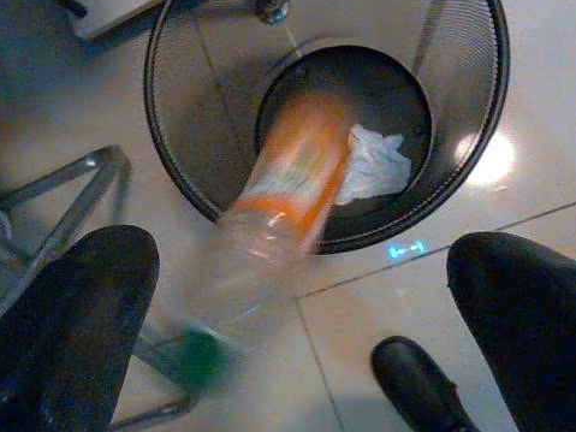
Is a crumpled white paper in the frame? yes
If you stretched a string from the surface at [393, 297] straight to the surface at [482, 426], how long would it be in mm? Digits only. 177
